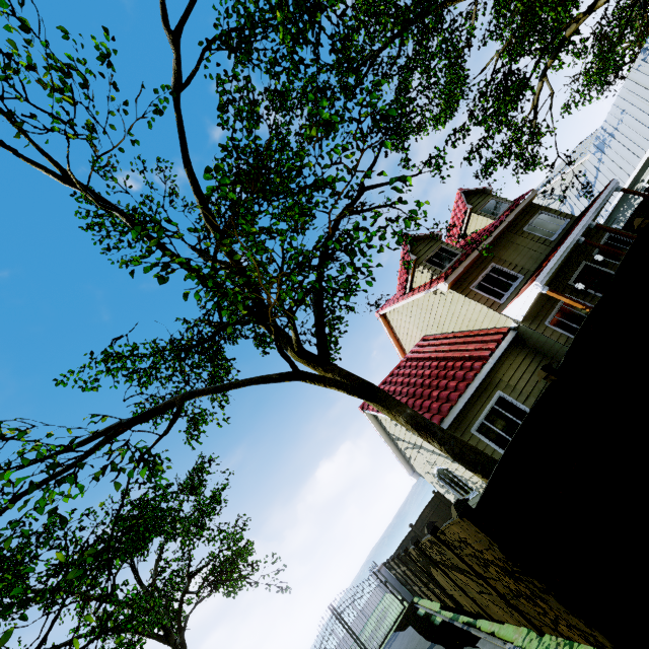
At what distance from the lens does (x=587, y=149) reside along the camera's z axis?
26.5m

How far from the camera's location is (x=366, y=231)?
556 centimetres

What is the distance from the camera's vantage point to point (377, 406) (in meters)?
8.84

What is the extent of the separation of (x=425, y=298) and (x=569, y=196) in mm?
21132

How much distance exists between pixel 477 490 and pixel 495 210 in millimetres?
13346

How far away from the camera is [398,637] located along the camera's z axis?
16.8m

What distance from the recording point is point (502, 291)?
44.0 ft

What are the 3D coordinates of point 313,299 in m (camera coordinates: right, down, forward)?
(-0.34, -0.79, 10.30)

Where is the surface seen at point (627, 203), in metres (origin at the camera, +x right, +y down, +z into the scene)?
(20.61, -8.25, 22.09)

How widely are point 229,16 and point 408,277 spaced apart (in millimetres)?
11181

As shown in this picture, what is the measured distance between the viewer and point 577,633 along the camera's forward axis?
4.60 meters

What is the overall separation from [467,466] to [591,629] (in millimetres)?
3776

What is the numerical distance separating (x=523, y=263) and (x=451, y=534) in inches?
486

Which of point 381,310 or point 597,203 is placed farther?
point 381,310

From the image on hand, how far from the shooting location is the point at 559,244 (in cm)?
1270

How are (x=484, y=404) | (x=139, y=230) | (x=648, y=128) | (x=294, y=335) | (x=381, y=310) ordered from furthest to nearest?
(x=648, y=128)
(x=381, y=310)
(x=484, y=404)
(x=294, y=335)
(x=139, y=230)

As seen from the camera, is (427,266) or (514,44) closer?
(427,266)

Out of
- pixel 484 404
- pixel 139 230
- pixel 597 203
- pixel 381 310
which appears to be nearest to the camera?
pixel 139 230

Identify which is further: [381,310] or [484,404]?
[381,310]

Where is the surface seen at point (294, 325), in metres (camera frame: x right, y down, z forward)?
(-0.88, 0.01, 9.52)

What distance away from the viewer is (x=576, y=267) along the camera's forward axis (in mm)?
13789

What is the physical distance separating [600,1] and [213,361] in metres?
18.8

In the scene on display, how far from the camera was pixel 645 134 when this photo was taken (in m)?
19.6
